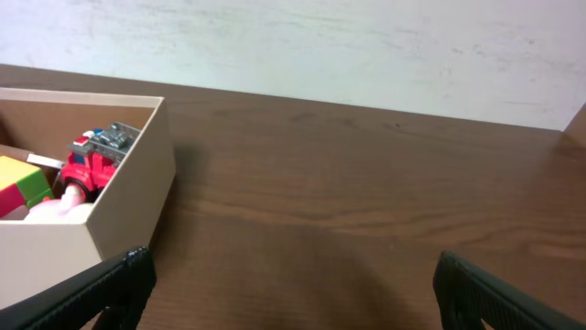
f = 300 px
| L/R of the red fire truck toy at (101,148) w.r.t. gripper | Left |
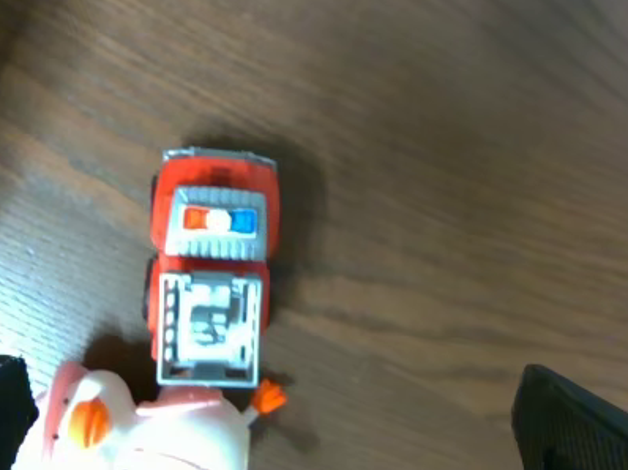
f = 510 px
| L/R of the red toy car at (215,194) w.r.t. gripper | Left |
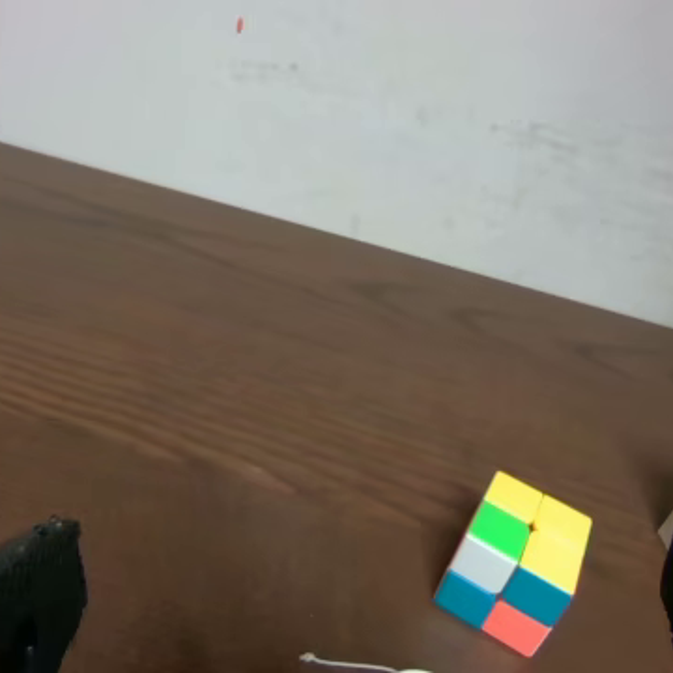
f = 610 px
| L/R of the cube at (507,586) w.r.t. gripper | Right |
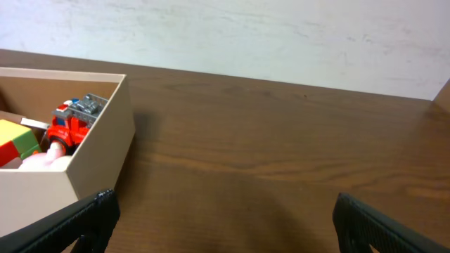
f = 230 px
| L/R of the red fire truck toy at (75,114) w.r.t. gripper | Left |
